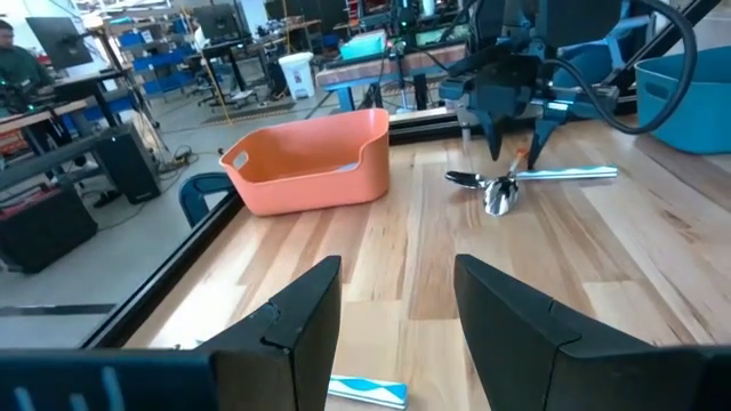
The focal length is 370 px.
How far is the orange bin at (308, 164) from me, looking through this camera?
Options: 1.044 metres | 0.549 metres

0.549 metres

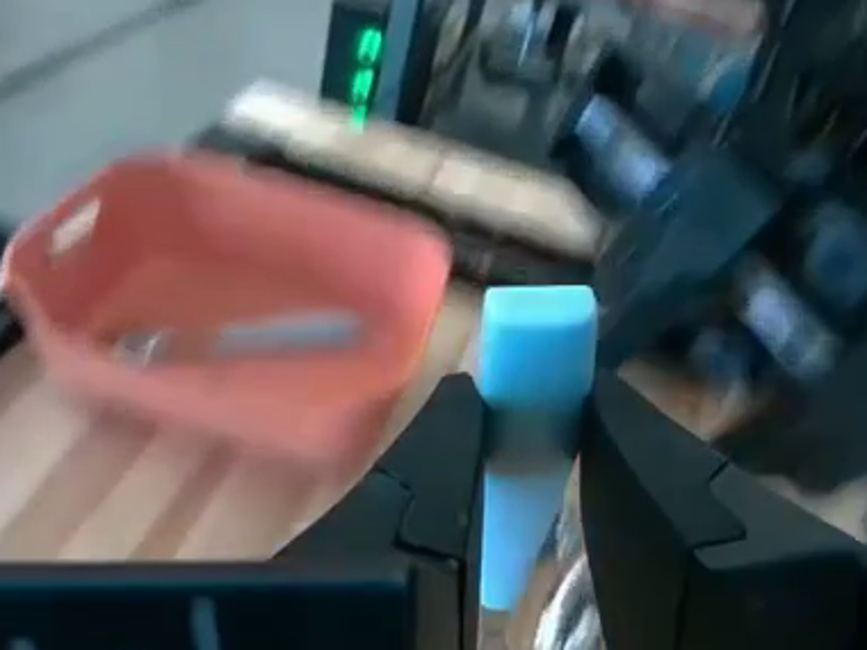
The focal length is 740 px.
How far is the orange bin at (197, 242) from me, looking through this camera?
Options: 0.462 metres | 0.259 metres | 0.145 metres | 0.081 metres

0.462 metres

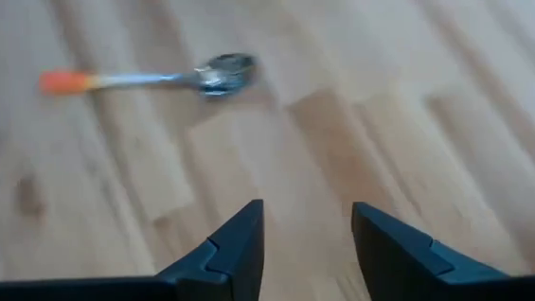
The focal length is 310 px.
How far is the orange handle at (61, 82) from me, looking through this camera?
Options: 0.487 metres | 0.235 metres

0.235 metres

